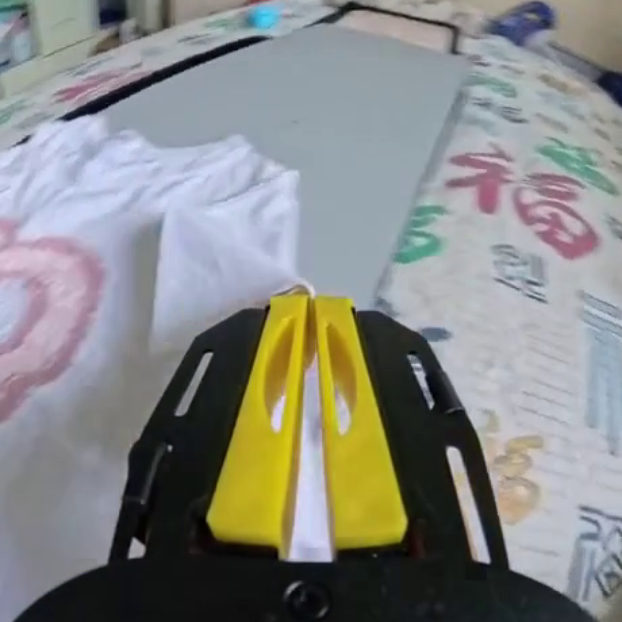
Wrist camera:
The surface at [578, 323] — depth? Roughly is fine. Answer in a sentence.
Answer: Its depth is about 38 centimetres.
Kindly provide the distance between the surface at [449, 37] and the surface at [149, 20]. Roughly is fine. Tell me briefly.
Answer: Close to 203 centimetres.
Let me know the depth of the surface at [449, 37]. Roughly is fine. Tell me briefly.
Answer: Around 123 centimetres.
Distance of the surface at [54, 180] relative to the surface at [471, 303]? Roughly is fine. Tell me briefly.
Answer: Just about 54 centimetres.
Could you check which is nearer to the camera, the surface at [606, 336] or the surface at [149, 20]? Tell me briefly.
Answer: The surface at [606, 336], by the look of it.
